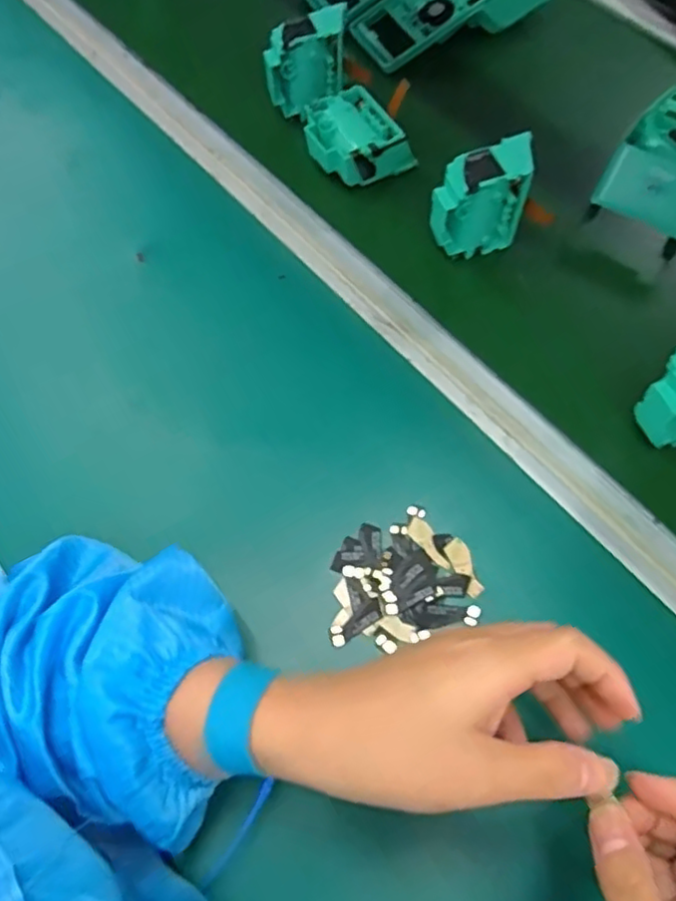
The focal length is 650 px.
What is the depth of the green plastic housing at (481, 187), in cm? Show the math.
Edges: (529, 132), (447, 256)
True size ≈ 11.2 cm
Size in pixels = √((529 − 447)² + (256 − 132)²) = 149 px
Depth = focal length × true size ÷ size in pixels = 650 × 11.2 ÷ 149 = 48.9 cm
